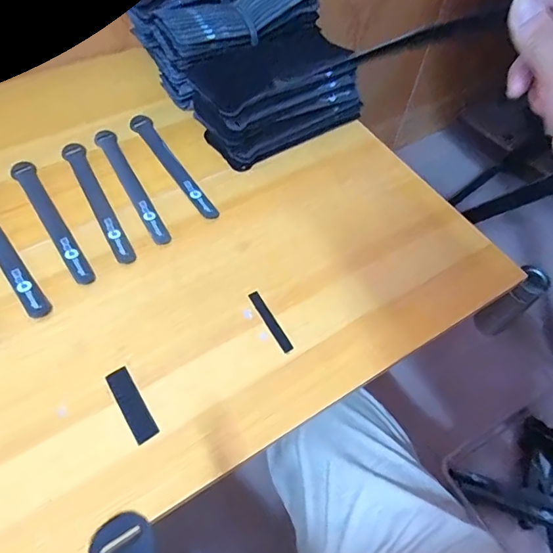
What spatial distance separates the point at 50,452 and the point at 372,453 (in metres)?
0.31

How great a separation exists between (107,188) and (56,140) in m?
0.11

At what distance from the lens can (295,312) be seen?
0.43 meters

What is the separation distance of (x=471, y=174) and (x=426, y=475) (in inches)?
41.31

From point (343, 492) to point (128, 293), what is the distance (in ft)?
0.97

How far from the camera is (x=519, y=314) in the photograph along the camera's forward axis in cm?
106.5

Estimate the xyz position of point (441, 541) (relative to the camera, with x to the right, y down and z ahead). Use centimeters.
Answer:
(14.8, 23.8, 39.5)

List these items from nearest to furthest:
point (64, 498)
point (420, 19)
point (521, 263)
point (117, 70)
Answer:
point (64, 498) → point (117, 70) → point (420, 19) → point (521, 263)

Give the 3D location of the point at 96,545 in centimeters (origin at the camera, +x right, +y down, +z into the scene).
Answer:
(-8.2, 12.2, 19.9)

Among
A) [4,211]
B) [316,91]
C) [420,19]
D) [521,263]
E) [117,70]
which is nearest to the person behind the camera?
[4,211]

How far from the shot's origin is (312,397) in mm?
399

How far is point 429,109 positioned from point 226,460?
1.14 metres

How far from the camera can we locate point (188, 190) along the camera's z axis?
0.51 meters

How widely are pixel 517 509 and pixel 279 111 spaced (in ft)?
2.54

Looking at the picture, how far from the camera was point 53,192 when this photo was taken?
50.2 centimetres

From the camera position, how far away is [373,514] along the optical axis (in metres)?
0.42

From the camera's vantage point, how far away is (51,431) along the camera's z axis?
1.145ft

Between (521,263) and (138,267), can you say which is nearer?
(138,267)

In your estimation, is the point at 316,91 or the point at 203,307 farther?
the point at 316,91

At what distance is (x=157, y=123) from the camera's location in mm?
569

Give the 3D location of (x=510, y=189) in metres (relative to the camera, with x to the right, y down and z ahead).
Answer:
(0.597, -0.222, 1.120)

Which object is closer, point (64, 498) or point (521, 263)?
point (64, 498)

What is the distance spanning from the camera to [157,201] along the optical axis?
0.50 meters
